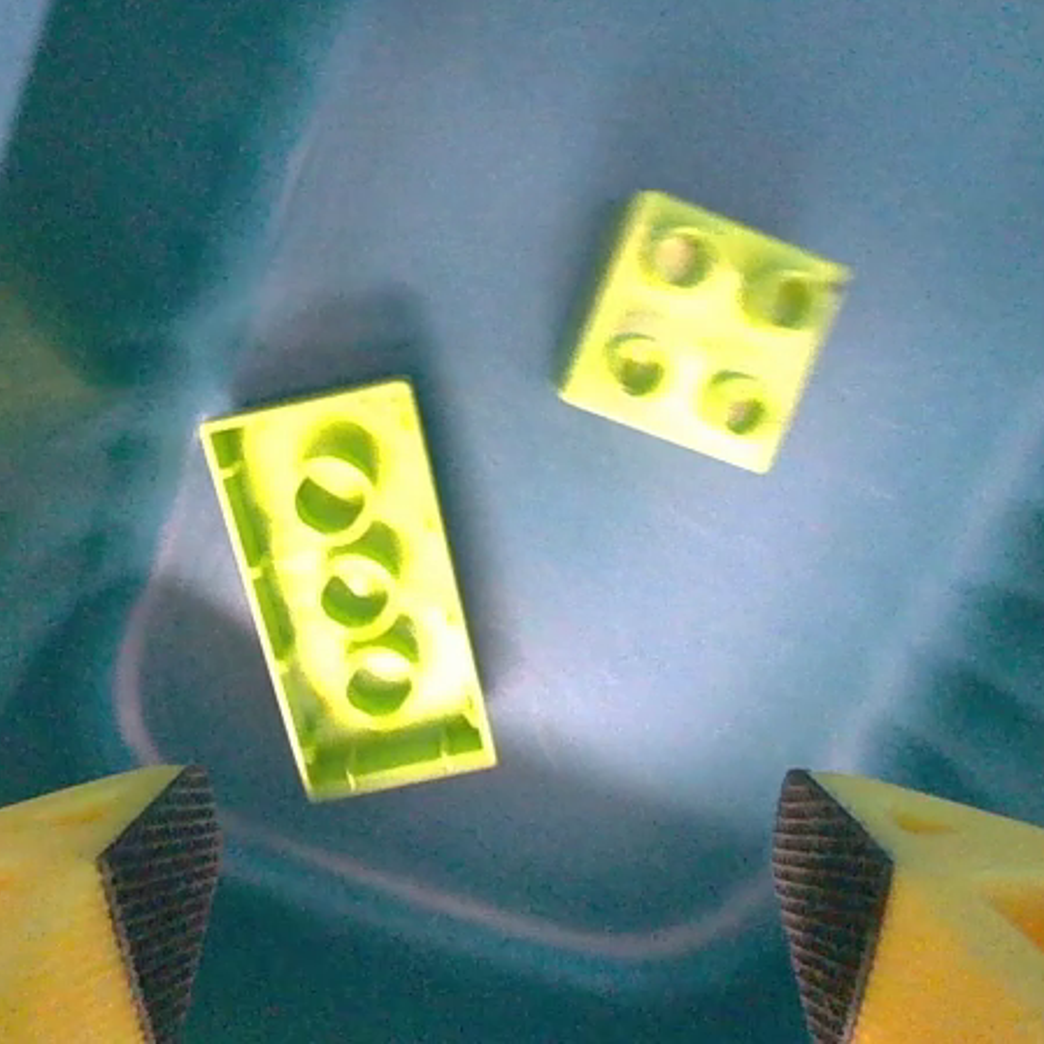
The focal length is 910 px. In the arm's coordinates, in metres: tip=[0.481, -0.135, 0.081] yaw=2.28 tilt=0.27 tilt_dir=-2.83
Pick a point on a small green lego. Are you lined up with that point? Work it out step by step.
Small green lego: pixel (712, 312)
Going straight down, the gripper lands at: (462, 624)
Gap right in the image ≈ 0.036 m
Gap up in the image ≈ 0.050 m
Image right, in the arm's axes = (cos(yaw), sin(yaw)) = (cos(2.28), sin(2.28)) = (-0.651, 0.759)
Image up, in the arm's axes = (-sin(yaw), cos(yaw)) = (-0.759, -0.651)
Move = gap right × image right + gap up × image up = 0.036 × (-0.651, 0.759) + 0.050 × (-0.759, -0.651) = (-0.061, -0.005) m
New position = tip + move = (0.481, -0.135) + (-0.061, -0.005) = (0.420, -0.140) m
Length of the move = √((-0.061)² + (-0.005)²) = 0.061 m
Lined up (within 0.02 m)? 0.061 ≥ 0.02, so no
